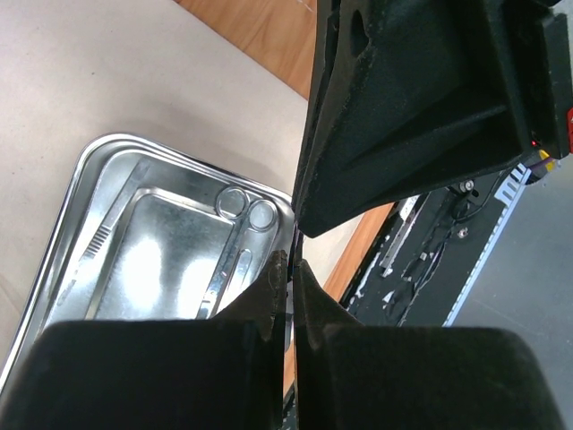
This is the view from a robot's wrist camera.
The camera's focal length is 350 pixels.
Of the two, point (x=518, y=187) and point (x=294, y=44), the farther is point (x=518, y=187).
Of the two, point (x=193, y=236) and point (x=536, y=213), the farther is point (x=536, y=213).
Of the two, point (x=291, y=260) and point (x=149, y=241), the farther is point (x=149, y=241).
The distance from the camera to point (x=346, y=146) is 4.0 inches.
